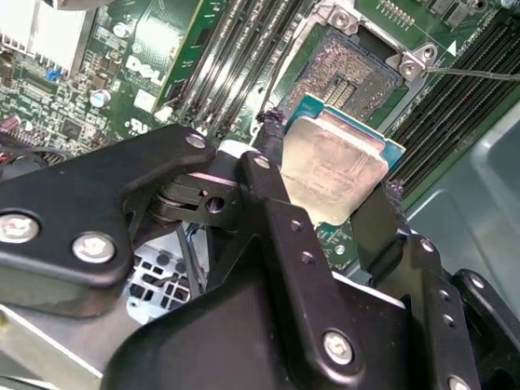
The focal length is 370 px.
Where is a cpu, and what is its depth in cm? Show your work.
Location: (335, 171)
Edge pixels: (283, 140), (370, 192)
Apparent span = √((370 − 283)² + (192 − 140)²) = 101 px
Physical span ≈ 4.2 cm
Distance from the camera = focal length × physical span ÷ apparent span = 370 × 4.2 ÷ 101 = 15.4 cm
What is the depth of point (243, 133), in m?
0.23
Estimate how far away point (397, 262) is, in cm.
11.9
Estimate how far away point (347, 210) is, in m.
0.16
